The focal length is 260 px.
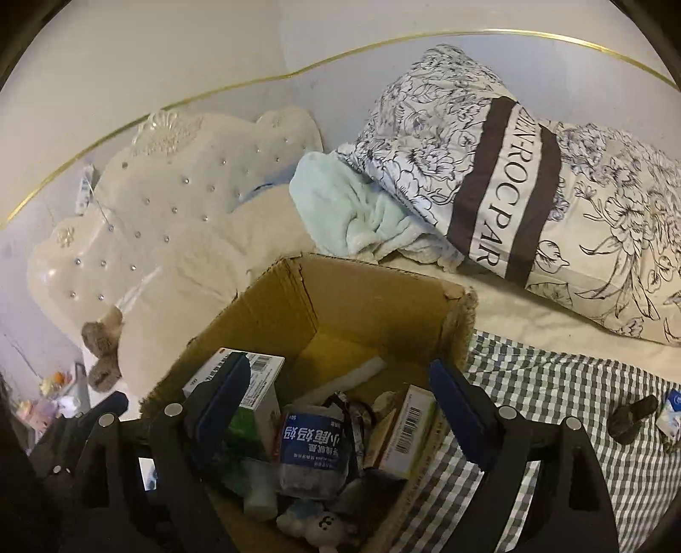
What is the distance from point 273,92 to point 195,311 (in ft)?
4.362

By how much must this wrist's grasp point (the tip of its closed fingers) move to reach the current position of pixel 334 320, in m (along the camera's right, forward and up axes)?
(-0.010, 0.228, -0.011)

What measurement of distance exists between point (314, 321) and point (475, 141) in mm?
359

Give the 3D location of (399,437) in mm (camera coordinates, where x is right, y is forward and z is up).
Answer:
(42, 163, -109)

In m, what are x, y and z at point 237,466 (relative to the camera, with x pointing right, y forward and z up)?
(-0.104, 0.204, -0.182)

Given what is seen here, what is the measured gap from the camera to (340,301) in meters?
0.324

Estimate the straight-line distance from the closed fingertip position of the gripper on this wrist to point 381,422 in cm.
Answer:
10.3

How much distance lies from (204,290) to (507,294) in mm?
509

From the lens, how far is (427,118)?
448 mm

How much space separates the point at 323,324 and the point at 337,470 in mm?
220

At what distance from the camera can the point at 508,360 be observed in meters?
0.265

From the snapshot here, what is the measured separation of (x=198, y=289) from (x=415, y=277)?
338 mm

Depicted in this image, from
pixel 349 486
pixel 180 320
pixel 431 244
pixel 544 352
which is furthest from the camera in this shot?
pixel 431 244

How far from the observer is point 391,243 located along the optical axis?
47.1 cm

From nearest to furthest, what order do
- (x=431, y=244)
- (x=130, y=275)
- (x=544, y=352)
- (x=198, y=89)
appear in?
(x=544, y=352) < (x=431, y=244) < (x=130, y=275) < (x=198, y=89)

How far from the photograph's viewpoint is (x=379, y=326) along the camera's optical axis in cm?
31.4

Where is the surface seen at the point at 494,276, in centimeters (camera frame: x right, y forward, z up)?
(28.4, 42.7, 1.7)

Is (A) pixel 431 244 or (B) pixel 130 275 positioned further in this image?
(B) pixel 130 275

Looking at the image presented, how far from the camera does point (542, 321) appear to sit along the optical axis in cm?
32.4

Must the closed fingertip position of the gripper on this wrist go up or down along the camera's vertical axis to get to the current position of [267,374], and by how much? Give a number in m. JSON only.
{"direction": "down", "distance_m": 0.044}

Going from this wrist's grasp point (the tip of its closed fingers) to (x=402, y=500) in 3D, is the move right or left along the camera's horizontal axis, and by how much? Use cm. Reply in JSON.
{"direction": "right", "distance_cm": 3.5}

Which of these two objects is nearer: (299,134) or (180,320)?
(180,320)

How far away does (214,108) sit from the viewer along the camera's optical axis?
91.3 cm

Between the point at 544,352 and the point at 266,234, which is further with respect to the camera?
the point at 266,234

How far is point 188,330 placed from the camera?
0.330 m

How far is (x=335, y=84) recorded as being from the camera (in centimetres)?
105.2

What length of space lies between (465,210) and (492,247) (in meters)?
0.061
